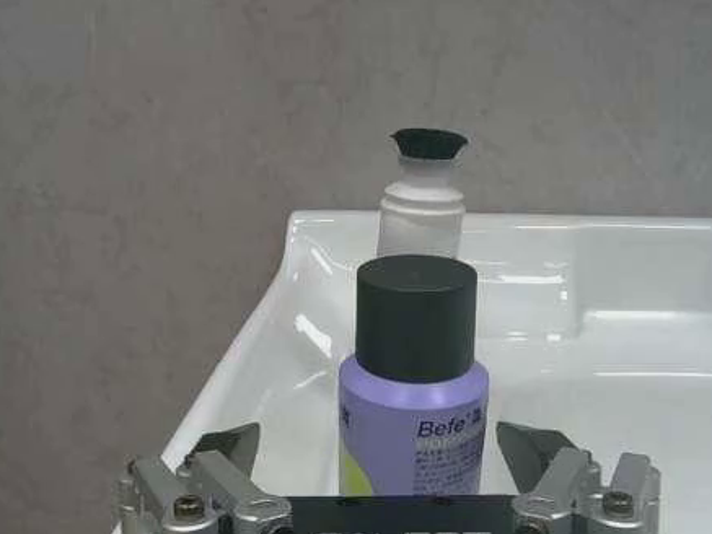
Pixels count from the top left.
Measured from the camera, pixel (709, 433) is 39.0 cm away.
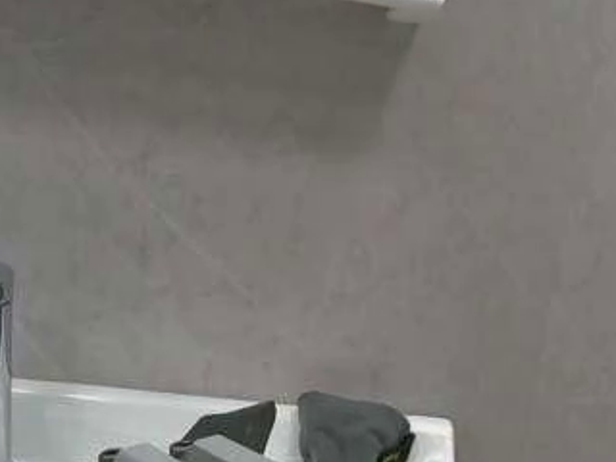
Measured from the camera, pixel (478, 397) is 71.2 cm away.
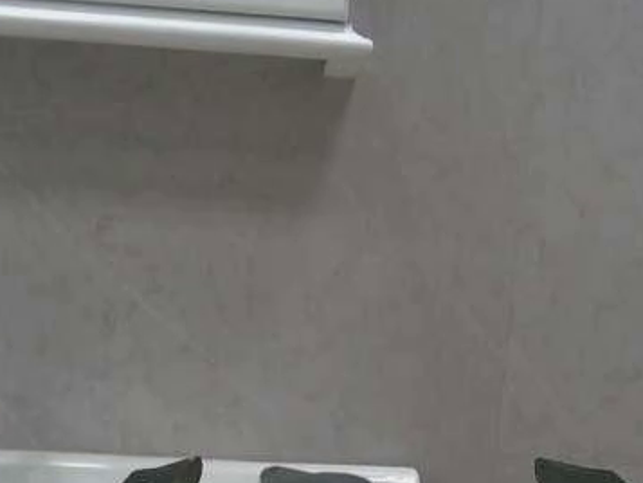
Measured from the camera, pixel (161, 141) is 63.0 cm away.
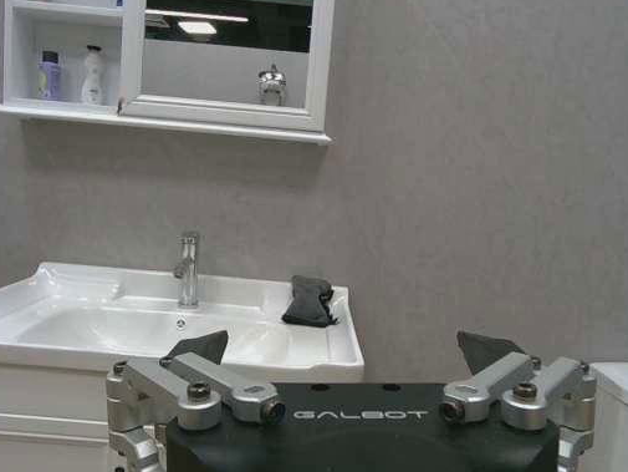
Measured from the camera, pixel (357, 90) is 121.0 cm away.
